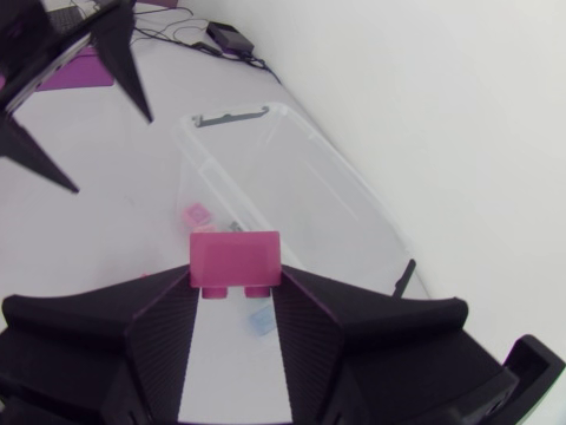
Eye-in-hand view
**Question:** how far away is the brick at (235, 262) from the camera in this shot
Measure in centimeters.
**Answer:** 9.3 cm.

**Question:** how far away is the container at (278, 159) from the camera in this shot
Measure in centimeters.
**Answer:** 39.7 cm.

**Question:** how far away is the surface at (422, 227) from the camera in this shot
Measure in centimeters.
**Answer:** 59.7 cm.

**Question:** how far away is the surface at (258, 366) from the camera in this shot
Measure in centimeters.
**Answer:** 31.0 cm.

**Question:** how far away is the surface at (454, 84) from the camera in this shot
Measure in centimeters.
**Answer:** 46.5 cm.

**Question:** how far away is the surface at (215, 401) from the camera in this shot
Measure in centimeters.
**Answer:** 25.6 cm.

